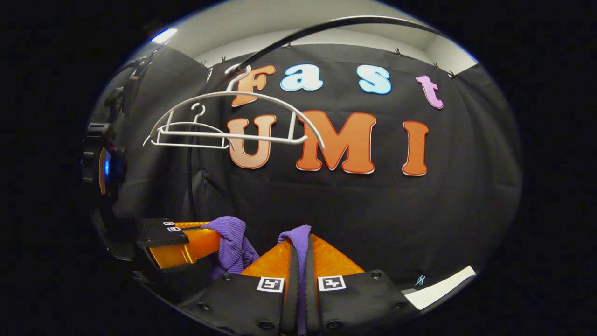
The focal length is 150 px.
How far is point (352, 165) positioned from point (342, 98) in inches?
15.29

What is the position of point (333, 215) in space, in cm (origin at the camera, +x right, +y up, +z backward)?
(16.7, -25.4, -71.8)

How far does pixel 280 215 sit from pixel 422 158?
859mm

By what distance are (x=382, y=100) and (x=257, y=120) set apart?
0.675 meters

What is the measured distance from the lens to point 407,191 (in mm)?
639

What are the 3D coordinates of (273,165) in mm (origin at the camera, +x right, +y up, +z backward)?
(-135, 34, -736)

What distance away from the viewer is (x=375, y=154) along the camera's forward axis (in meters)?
0.654

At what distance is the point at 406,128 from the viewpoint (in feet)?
1.984

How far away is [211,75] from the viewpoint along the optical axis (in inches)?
29.91

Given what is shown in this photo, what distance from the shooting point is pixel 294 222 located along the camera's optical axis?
2.502 feet

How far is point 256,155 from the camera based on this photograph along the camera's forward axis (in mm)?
743

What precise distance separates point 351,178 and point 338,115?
35.1 cm

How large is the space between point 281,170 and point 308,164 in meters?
0.136

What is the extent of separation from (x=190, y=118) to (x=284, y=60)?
78.6 centimetres

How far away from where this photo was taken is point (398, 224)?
0.655m

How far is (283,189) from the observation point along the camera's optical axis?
0.745 m

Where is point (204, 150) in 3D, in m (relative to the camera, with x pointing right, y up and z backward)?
(-0.612, 0.155, -0.812)

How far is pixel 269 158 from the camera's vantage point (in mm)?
733

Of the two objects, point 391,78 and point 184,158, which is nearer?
point 391,78
